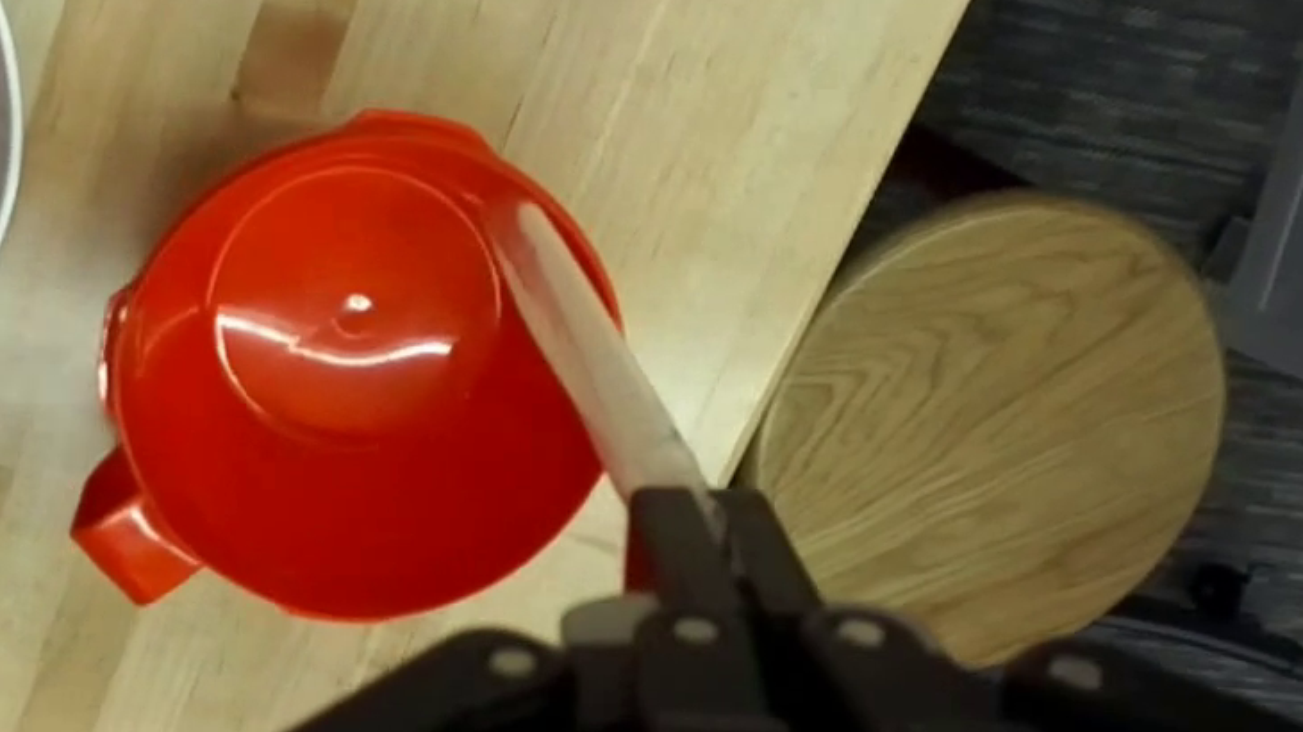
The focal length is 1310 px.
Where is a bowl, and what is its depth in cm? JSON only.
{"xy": [350, 536], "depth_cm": 41.7}
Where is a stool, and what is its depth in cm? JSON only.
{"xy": [993, 431], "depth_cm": 83.6}
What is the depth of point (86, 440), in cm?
43.0
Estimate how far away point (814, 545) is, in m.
0.848
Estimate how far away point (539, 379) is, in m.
0.403
